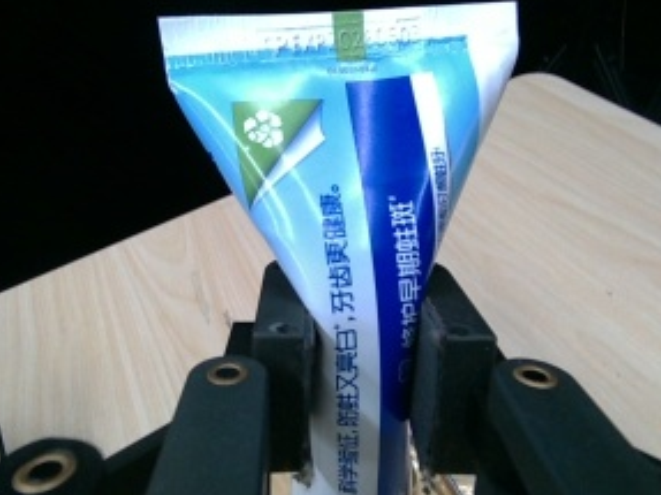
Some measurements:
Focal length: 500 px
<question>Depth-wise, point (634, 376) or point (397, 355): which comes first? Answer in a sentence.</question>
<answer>Of point (634, 376) and point (397, 355), the camera is closer to point (397, 355).</answer>
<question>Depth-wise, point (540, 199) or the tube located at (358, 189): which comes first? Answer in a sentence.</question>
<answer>Of point (540, 199) and the tube located at (358, 189), the camera is closer to the tube located at (358, 189).</answer>
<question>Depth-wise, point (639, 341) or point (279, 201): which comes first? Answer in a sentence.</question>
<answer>Of point (639, 341) and point (279, 201), the camera is closer to point (279, 201).</answer>
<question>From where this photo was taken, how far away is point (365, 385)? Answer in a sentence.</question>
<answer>From the look of it, point (365, 385) is 84mm from the camera.</answer>
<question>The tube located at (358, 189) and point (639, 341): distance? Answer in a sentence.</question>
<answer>The real-world distance between the tube located at (358, 189) and point (639, 341) is approximately 238mm.</answer>
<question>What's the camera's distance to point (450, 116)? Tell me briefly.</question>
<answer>Along the camera's viewing axis, point (450, 116) is 83mm out.</answer>
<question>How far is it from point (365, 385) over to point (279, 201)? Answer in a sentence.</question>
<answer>The segment joining point (365, 385) and point (279, 201) has a length of 34mm.</answer>
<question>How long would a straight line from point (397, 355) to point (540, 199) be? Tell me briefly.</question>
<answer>The 3D distance between point (397, 355) and point (540, 199) comes to 287mm.</answer>
